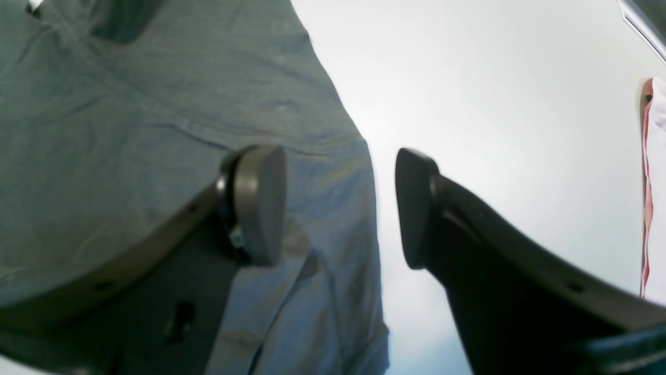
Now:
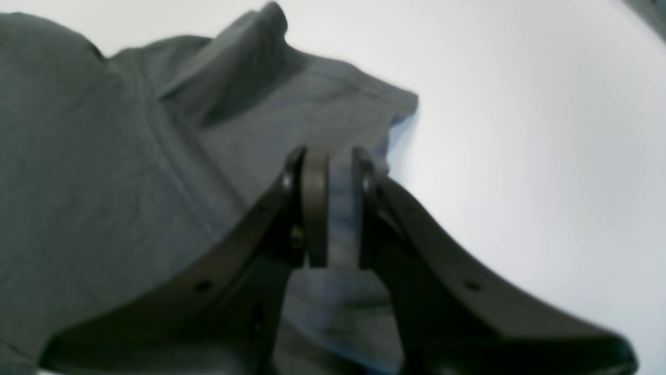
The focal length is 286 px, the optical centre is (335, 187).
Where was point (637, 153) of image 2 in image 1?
[504, 43]
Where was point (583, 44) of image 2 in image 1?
out of view
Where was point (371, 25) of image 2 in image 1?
out of view
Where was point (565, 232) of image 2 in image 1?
[448, 112]
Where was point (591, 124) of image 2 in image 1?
[466, 22]
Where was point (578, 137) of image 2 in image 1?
[456, 34]
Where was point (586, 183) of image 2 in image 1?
[463, 72]
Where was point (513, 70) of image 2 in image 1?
out of view
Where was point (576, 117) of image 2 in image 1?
[454, 16]
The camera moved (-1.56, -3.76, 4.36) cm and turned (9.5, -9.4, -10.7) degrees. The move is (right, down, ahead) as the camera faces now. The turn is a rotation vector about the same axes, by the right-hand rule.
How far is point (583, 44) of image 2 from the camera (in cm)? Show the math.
In image 1: out of view, so can't triangulate
Depth: about 29.4 cm
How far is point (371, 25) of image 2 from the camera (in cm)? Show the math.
In image 1: out of view, so can't triangulate
Depth: about 23.1 cm
